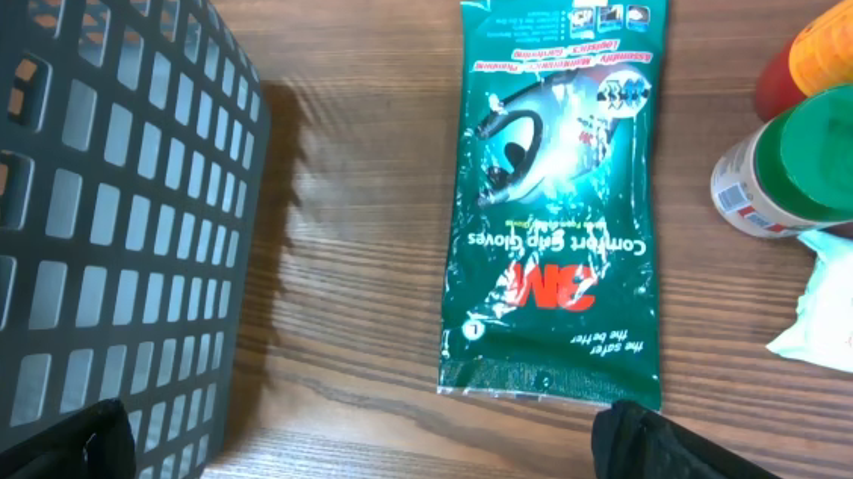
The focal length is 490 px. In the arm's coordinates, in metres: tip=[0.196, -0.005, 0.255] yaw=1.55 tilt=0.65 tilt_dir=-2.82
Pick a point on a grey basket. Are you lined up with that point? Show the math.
Grey basket: at (74, 177)
Spot straight below the gripper: (459, 355)
Gap right in the picture ≈ -0.137 m
Gap up in the picture ≈ 0.077 m
Picture right, in the arm's axes = (cos(yaw), sin(yaw)) = (cos(1.55), sin(1.55)) = (0.021, 1.000)
Picture up, in the arm's axes = (-sin(yaw), cos(yaw)) = (-1.000, 0.021)
Move = gap right × picture right + gap up × picture up = -0.137 × (0.021, 1.000) + 0.077 × (-1.000, 0.021) = (-0.080, -0.135) m
Target = tip + move = (0.196, -0.005) + (-0.080, -0.135) = (0.116, -0.140) m
Length of the move = √((-0.080)² + (-0.135)²) = 0.157 m
Lined up (within 0.02 m)? 0.157 ≥ 0.02, so no
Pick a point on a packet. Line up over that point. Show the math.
Packet: at (552, 277)
Spot straight below the gripper: (459, 355)
Gap right in the picture ≈ 0.064 m
Gap up in the picture ≈ 0.053 m
Picture right, in the arm's axes = (cos(yaw), sin(yaw)) = (cos(1.55), sin(1.55)) = (0.021, 1.000)
Picture up, in the arm's axes = (-sin(yaw), cos(yaw)) = (-1.000, 0.021)
Move = gap right × picture right + gap up × picture up = 0.064 × (0.021, 1.000) + 0.053 × (-1.000, 0.021) = (-0.052, 0.065) m
Target = tip + move = (0.196, -0.005) + (-0.052, 0.065) = (0.144, 0.060) m
Length of the move = √((-0.052)² + 0.065²) = 0.083 m
Lined up before moving (within 0.02 m)? 0.083 ≥ 0.02, so no
